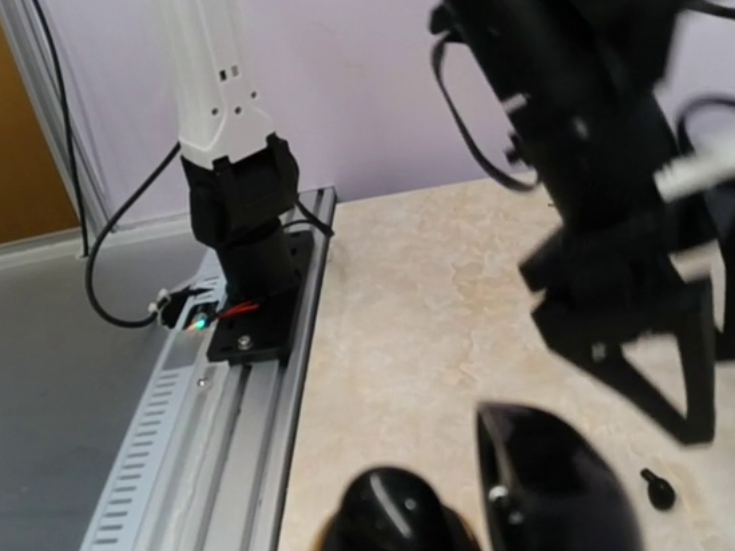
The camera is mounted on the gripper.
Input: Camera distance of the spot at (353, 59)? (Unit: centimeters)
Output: 72.3
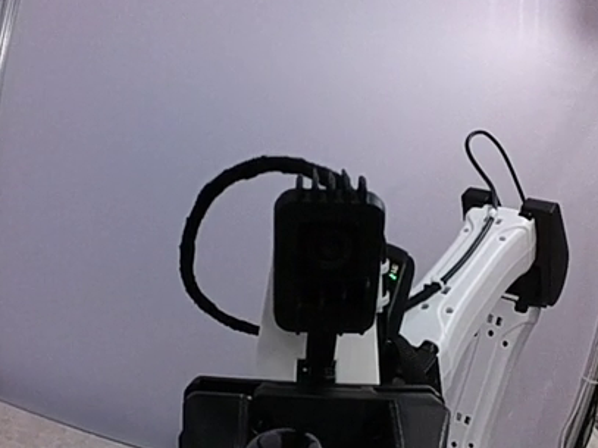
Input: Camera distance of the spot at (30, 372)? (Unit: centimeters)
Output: 77.8
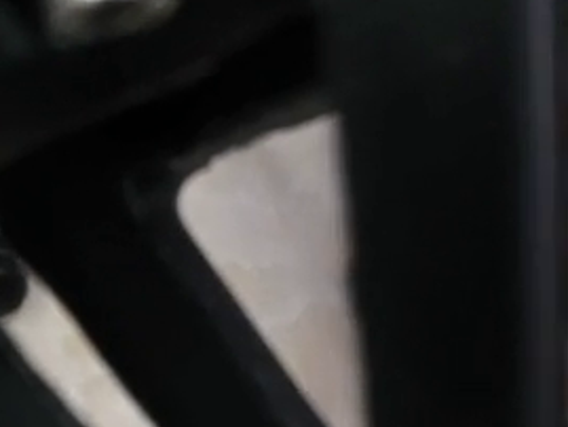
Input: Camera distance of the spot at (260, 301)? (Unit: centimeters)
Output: 29.9
